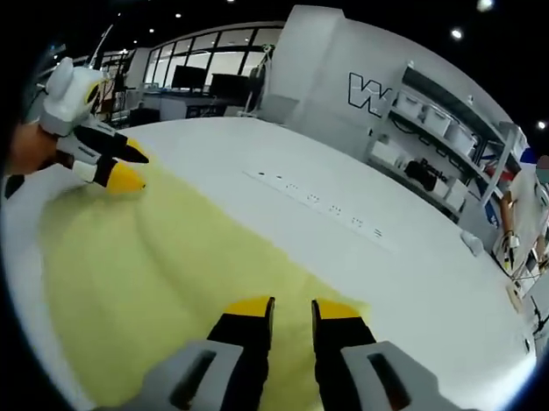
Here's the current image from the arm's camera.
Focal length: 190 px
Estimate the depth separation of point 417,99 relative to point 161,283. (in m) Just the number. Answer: 1.1
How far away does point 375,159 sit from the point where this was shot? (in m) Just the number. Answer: 1.6
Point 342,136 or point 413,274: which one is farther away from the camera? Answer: point 342,136
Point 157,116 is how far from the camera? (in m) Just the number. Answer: 1.8
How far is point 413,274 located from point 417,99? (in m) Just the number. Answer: 1.9
